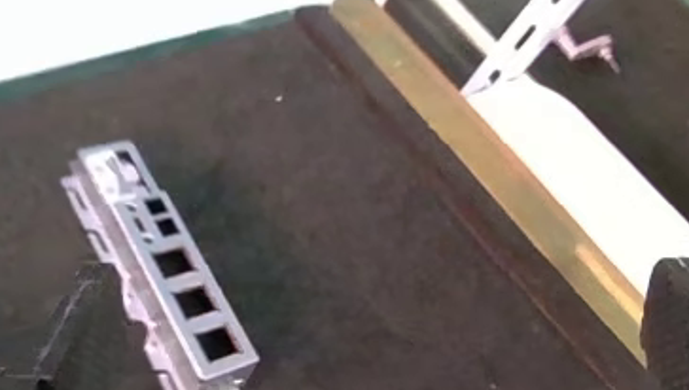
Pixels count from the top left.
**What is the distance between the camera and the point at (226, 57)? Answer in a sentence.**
The range from the camera to the point at (226, 57) is 46.1 centimetres.

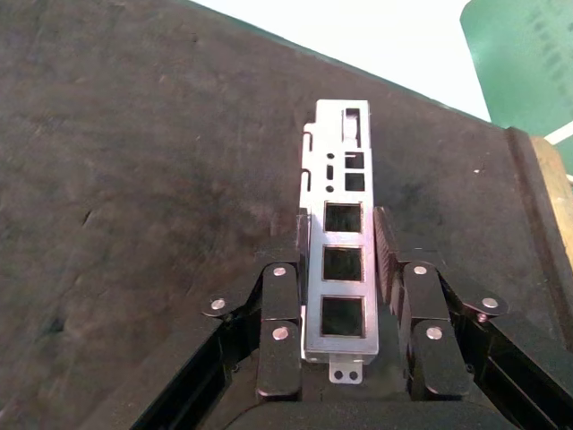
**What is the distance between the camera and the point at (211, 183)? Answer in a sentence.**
The range from the camera to the point at (211, 183) is 16.8 centimetres.

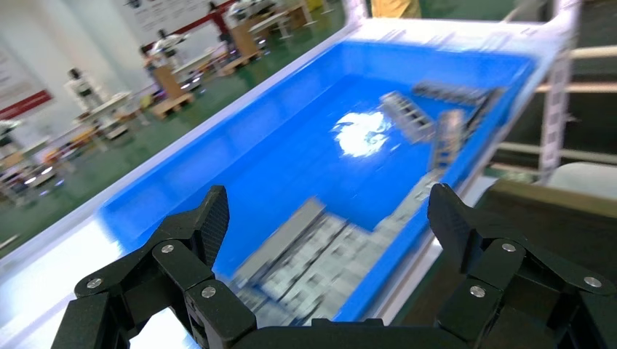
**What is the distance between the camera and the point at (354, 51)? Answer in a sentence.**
The range from the camera to the point at (354, 51) is 57.7 centimetres.

